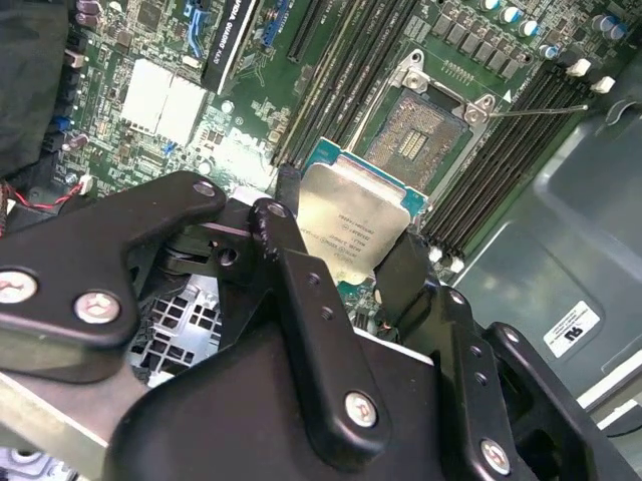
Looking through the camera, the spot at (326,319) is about 76 millimetres away.
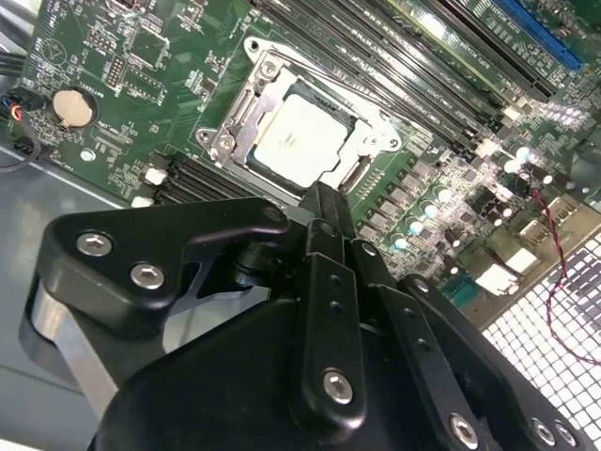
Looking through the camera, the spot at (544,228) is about 234 millimetres away.
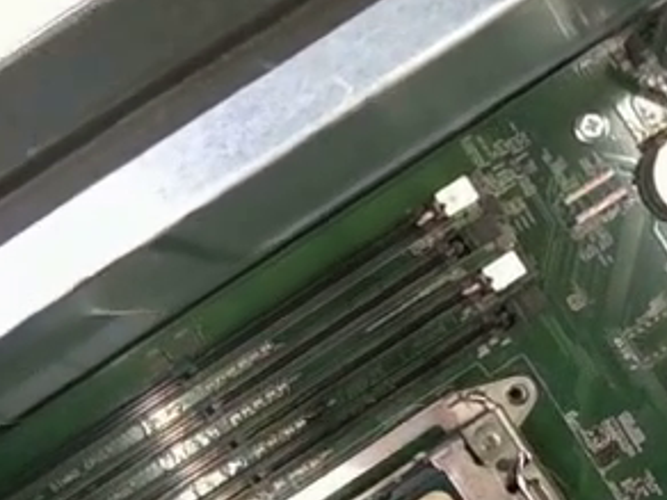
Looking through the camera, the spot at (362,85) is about 82 millimetres away.
